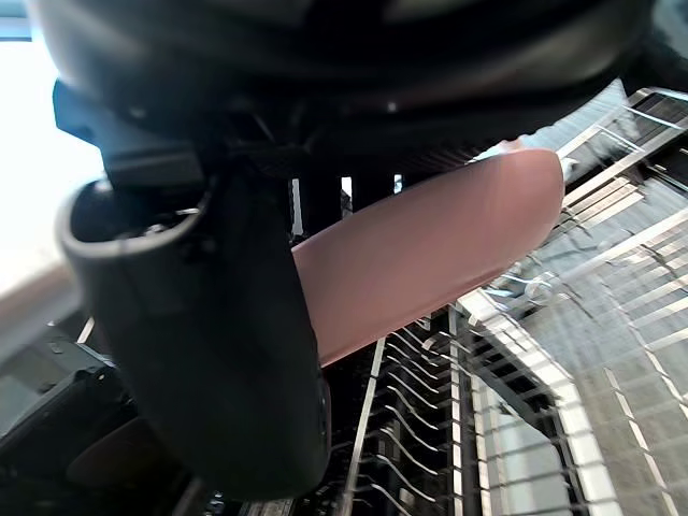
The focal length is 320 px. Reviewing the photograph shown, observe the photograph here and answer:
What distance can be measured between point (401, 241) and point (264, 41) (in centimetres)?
5.4

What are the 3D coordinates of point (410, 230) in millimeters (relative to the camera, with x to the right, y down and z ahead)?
(16, -8, 83)

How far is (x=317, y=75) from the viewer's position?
4.4 cm

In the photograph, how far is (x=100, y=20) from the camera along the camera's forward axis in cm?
3.8

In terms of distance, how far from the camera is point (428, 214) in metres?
0.084

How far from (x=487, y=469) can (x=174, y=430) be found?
1.147ft

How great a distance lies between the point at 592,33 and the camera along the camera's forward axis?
0.045 m

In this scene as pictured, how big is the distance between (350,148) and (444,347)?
1.258 feet

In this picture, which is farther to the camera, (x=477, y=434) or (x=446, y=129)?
(x=477, y=434)

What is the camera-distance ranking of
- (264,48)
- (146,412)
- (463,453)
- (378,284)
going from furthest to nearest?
1. (463,453)
2. (378,284)
3. (146,412)
4. (264,48)

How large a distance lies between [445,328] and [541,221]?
1.177ft

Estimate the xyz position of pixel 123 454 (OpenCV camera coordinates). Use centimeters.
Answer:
(-10.5, 9.0, 15.1)

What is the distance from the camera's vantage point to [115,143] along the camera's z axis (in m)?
0.049

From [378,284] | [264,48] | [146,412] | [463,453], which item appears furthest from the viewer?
[463,453]

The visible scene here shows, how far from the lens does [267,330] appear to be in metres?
0.060

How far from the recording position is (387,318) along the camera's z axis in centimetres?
8.7

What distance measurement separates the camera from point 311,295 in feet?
0.267

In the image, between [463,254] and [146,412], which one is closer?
[146,412]

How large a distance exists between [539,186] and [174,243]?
9.0 cm

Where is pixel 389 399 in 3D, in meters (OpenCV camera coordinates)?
(0.038, 0.126, 0.299)

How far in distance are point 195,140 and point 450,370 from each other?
0.384 metres

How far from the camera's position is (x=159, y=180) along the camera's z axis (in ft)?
0.167
